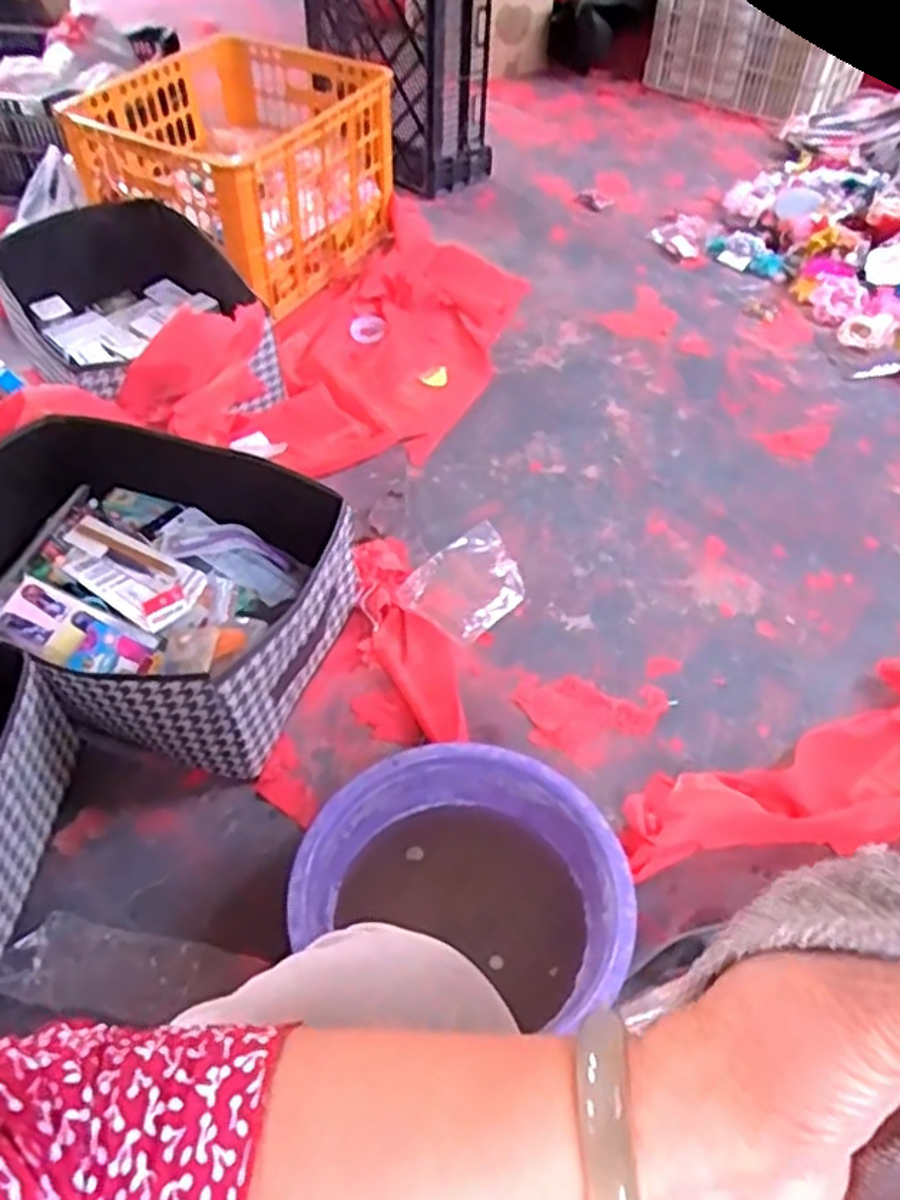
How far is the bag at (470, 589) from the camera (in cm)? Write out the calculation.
Endpoints: (410, 609), (500, 536)
Physical size ~ 15.1 cm
Apparent size = sqrt((500 - 410)**2 + (609 - 536)**2) = 116 px
Focal length ~ 850 px
Depth = focal length * physical size / apparent size = 850 * 15.1 / 116 = 110.6 cm
